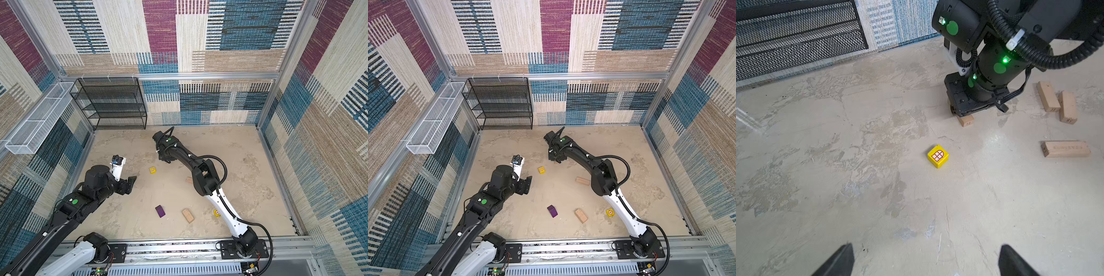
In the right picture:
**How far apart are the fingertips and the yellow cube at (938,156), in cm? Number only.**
23.2

